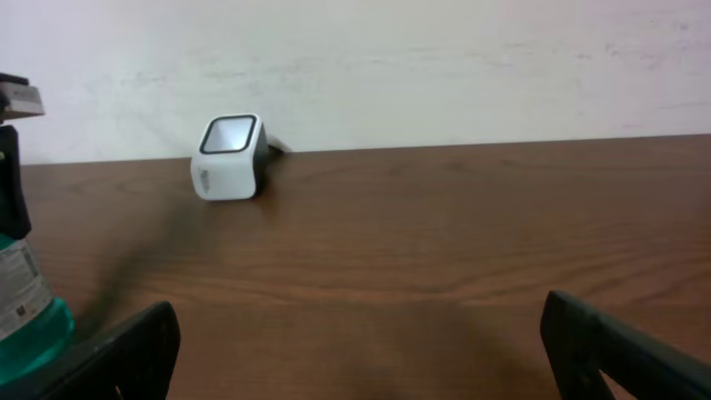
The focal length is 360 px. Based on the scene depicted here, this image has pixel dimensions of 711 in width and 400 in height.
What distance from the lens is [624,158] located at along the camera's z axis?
502mm

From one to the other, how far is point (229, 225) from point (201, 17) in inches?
12.43

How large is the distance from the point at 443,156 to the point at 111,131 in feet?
1.90

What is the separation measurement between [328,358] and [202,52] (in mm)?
490

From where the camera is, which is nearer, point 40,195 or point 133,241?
point 133,241

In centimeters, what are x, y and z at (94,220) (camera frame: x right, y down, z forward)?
(-35.0, 3.0, 48.7)

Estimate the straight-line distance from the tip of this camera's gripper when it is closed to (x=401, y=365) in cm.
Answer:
19.8

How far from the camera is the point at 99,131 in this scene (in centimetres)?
63.9

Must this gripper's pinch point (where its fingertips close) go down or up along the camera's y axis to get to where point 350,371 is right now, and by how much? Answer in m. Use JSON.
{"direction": "down", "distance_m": 0.094}

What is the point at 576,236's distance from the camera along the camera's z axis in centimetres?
37.3

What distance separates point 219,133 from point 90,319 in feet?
0.91

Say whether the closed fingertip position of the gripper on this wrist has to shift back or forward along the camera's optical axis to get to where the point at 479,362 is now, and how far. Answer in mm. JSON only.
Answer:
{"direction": "forward", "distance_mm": 168}

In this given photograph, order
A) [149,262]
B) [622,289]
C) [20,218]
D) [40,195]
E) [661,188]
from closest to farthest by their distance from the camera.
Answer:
[20,218], [622,289], [149,262], [661,188], [40,195]

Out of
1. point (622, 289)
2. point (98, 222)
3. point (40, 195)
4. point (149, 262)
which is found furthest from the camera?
point (40, 195)

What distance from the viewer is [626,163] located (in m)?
0.49

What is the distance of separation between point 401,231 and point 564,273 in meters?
0.16

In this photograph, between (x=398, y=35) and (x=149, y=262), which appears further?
(x=398, y=35)

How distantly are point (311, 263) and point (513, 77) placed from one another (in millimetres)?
397

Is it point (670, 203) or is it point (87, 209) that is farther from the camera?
point (87, 209)

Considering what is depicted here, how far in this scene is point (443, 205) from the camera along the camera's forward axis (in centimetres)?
44.4

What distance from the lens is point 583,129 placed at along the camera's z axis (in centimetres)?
54.8

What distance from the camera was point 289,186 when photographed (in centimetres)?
52.3

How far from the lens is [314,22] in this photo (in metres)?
0.51

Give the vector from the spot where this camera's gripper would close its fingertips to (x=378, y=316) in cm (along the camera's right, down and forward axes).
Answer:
(2.2, 6.6, 21.3)

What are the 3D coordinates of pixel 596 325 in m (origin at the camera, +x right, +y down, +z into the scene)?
(0.050, 0.026, 0.073)

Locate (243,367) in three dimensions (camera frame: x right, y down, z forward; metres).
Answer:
(-0.084, 0.130, 0.277)

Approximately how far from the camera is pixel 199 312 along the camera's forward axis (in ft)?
1.08
